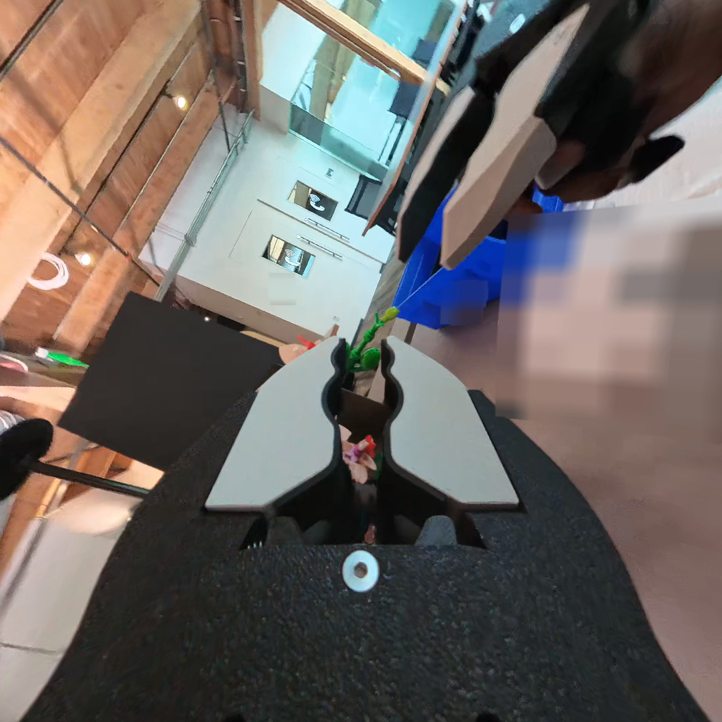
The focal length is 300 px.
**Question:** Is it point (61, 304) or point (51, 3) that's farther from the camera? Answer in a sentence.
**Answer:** Ranking point (61, 304) and point (51, 3) by depth, the farther comes out as point (61, 304).

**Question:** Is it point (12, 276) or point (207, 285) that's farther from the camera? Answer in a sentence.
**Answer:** Ranking point (12, 276) and point (207, 285) by depth, the farther comes out as point (207, 285).

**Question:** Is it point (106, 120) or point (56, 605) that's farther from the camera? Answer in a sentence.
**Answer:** Ranking point (106, 120) and point (56, 605) by depth, the farther comes out as point (56, 605).

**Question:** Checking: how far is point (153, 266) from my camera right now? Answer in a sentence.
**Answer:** As far as I can tell, point (153, 266) is 4.53 m from the camera.

